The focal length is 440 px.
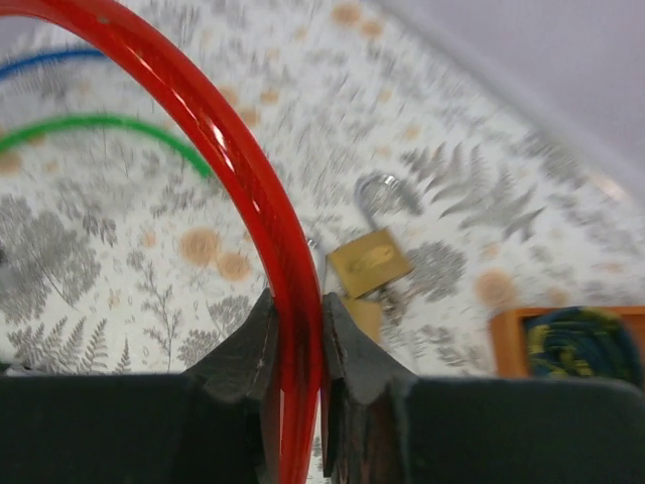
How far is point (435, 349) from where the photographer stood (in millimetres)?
395

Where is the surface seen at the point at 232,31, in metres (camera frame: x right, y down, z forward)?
(-0.113, -0.263, 0.541)

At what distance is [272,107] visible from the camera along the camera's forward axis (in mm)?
496

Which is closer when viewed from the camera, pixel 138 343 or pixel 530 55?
pixel 138 343

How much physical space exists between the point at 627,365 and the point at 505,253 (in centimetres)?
13.8

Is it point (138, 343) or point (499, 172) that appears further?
point (499, 172)

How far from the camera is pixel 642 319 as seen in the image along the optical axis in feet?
1.228

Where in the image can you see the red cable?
(225, 141)

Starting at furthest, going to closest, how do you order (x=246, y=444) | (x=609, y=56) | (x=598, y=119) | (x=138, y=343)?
(x=598, y=119)
(x=609, y=56)
(x=138, y=343)
(x=246, y=444)

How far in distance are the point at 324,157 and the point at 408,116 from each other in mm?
112

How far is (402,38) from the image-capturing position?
0.545 metres

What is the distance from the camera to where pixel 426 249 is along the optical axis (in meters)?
0.433

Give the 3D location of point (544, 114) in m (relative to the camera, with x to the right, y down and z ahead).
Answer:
(0.252, -0.145, 0.503)

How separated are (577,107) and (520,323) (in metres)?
0.266

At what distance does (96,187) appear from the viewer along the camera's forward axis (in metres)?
0.447

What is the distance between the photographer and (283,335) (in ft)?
0.377

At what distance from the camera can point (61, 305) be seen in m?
0.396

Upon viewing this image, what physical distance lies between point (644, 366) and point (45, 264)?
0.524 meters
